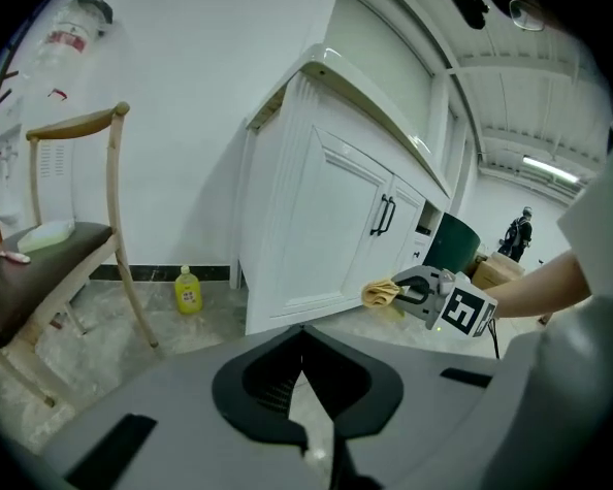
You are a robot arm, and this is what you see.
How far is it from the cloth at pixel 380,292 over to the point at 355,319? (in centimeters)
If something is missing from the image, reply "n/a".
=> 59.8 centimeters
